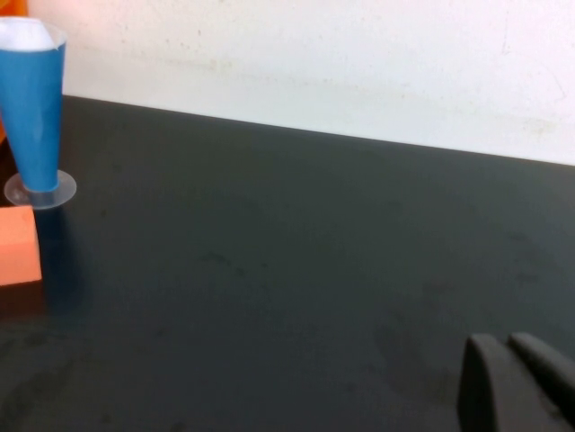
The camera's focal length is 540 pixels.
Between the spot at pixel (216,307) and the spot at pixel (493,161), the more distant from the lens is the spot at pixel (493,161).
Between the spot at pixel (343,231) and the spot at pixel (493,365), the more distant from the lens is the spot at pixel (343,231).
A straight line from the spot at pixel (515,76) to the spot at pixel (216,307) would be forty centimetres long.
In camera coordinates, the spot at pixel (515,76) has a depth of fifty-seven centimetres.
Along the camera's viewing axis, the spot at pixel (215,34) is fifty-three centimetres out.
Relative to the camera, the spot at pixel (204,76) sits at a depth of fifty-six centimetres.
